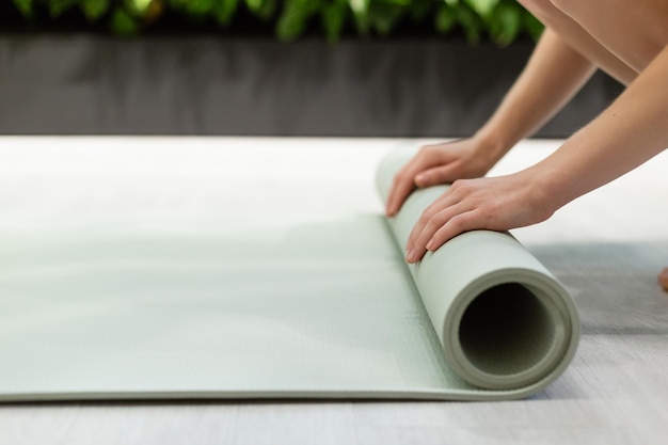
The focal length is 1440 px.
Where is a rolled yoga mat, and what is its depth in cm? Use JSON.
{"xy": [488, 300], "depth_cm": 176.4}
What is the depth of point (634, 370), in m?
1.696
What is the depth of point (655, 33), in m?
1.858
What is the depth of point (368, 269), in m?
2.033
